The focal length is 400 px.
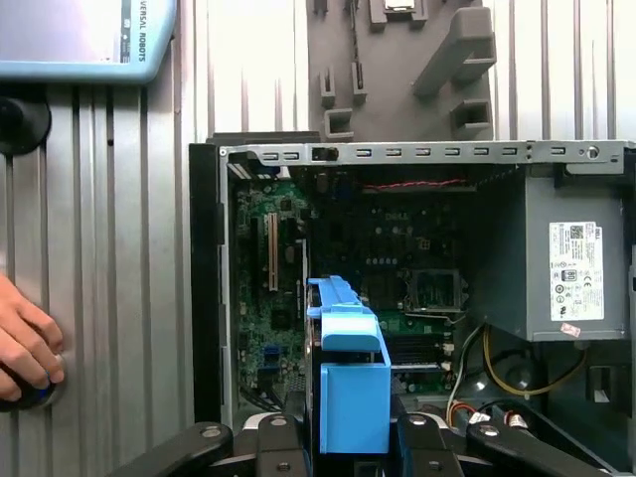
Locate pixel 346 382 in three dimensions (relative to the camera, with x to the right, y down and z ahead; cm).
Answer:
(0.9, 4.0, 11.4)

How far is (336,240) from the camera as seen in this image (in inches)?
17.59

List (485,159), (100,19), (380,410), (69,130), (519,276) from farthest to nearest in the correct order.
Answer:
(69,130), (100,19), (519,276), (485,159), (380,410)

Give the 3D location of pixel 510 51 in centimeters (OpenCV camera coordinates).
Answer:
(23.4, -23.1, 46.9)

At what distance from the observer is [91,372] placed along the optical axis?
1.520 ft

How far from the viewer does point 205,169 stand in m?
0.290

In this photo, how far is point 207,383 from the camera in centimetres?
29.0

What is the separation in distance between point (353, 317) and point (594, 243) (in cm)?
27.7

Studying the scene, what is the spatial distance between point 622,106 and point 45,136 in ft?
2.267

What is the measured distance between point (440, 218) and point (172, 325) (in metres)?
0.336

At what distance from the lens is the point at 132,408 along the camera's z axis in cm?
46.3

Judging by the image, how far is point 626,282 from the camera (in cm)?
30.7

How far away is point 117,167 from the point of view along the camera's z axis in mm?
464

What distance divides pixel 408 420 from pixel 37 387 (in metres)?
0.463

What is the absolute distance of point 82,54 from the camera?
0.432m

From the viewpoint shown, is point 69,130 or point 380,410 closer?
point 380,410

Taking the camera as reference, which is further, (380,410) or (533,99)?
(533,99)
